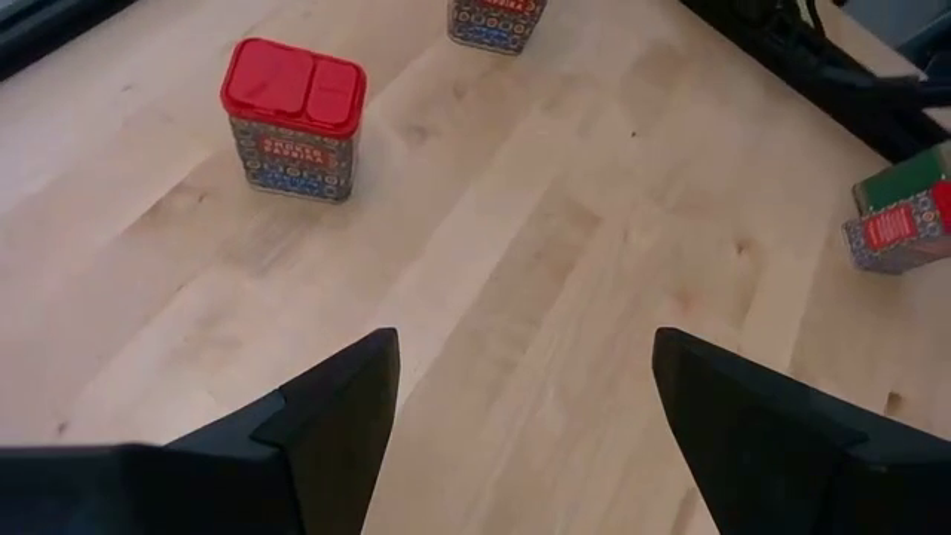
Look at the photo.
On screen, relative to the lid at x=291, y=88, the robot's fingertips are lower.
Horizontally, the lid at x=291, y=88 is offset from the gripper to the left.
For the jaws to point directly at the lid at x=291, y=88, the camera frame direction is up.
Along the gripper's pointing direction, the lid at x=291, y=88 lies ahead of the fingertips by 0.159 m.
